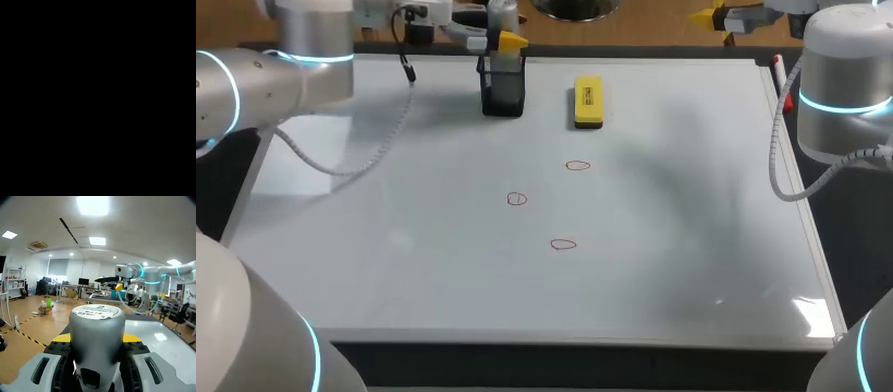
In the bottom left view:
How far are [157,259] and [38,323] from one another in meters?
5.310

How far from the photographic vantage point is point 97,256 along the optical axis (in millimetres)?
4424

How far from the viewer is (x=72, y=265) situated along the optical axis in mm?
5005

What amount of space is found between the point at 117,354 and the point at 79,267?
538.9cm

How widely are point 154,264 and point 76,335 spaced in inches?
198.34

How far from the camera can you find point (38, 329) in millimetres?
1350

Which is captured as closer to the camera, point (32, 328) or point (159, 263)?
point (32, 328)

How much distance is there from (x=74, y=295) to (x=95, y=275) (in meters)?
2.223

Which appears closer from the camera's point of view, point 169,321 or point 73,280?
point 169,321

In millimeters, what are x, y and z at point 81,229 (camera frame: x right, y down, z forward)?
(-517, -1985, 2064)

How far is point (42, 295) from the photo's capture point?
4.387 metres

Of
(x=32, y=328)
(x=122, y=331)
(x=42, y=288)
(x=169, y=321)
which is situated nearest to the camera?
(x=122, y=331)

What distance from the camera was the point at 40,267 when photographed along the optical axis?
4.293m

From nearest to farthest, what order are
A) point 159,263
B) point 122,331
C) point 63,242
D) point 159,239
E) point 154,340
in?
point 122,331, point 154,340, point 159,239, point 63,242, point 159,263

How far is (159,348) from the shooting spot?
0.802ft

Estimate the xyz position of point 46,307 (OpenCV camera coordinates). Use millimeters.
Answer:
(-1466, 362, 2102)

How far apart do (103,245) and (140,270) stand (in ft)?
10.927

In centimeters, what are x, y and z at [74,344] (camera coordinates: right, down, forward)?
(-2.3, 4.9, 7.1)

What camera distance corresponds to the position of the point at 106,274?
5127 mm

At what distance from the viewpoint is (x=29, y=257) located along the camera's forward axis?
3.343m

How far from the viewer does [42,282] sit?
14.435 ft

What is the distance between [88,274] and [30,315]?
396.6cm

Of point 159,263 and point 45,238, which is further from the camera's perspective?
point 159,263
